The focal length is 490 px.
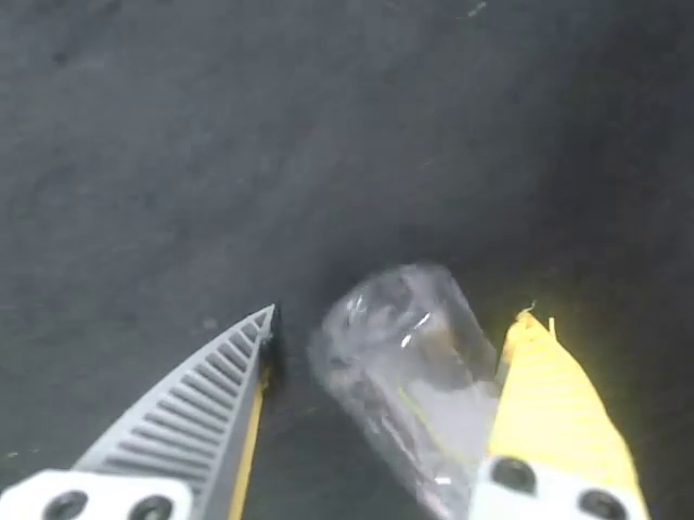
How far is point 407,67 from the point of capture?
121 mm

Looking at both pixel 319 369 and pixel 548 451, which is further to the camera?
pixel 319 369

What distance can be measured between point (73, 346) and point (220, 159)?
7.3cm

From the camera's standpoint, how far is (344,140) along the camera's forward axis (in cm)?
12.7

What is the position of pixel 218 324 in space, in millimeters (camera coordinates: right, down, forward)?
(-34, 21, 145)

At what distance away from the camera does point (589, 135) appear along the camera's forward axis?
125 millimetres

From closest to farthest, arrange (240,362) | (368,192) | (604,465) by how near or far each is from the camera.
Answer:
(604,465) < (240,362) < (368,192)

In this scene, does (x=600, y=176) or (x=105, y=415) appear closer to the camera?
(x=600, y=176)

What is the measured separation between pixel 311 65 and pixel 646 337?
120 mm

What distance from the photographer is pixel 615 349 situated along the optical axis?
0.143 meters

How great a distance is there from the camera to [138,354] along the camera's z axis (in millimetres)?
149

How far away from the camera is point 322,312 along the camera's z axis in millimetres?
142

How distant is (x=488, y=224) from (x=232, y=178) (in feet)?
0.228

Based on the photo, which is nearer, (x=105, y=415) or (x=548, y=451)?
(x=548, y=451)

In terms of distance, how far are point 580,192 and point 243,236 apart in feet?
0.296

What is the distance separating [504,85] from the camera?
0.400 feet

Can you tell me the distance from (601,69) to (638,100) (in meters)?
0.012

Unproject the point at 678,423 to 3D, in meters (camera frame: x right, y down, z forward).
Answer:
(0.105, 0.052, 0.151)

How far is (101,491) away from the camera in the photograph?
7.1 centimetres

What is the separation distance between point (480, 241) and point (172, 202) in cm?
8.4

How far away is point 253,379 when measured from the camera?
0.349 feet

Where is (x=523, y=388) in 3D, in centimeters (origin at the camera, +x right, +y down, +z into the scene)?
(3.8, 2.7, 9.9)

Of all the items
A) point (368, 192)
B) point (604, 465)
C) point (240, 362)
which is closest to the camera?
point (604, 465)
